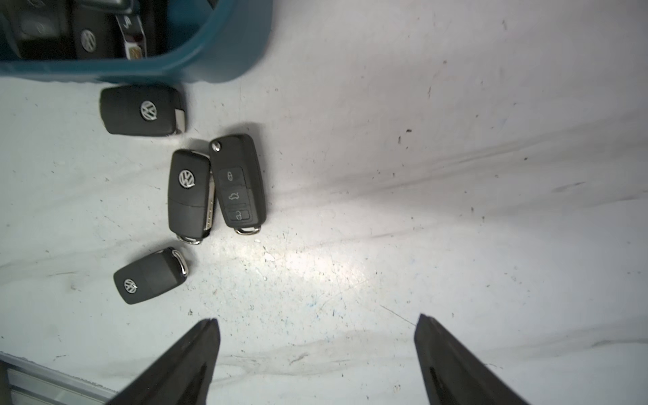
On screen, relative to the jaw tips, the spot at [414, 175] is higher.
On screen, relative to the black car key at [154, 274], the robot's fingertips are lower.
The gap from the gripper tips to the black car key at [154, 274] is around 16.6 centimeters.
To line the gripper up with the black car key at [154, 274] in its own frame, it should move 13.8 centimeters left and 4.7 centimeters down.
